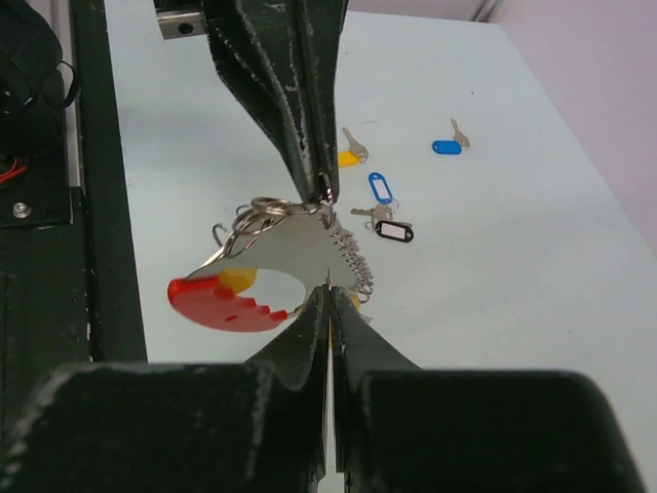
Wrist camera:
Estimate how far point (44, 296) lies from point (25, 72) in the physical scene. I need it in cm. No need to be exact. 18
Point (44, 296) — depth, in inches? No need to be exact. 14
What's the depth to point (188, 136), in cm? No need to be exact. 46
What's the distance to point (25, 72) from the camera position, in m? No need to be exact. 0.31
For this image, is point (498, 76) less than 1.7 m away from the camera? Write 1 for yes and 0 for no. 1
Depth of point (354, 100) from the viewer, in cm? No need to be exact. 57
